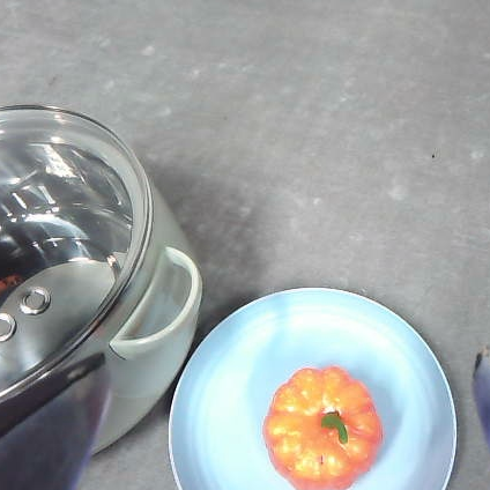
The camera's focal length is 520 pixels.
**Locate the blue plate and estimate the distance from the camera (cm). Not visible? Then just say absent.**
column 411, row 453, 36.5 cm

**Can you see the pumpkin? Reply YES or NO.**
YES

